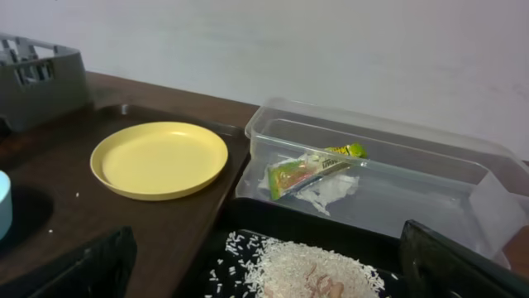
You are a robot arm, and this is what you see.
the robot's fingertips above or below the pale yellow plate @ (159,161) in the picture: below
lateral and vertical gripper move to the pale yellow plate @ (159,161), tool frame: left 15 centimetres; down 11 centimetres
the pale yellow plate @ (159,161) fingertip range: 34 centimetres
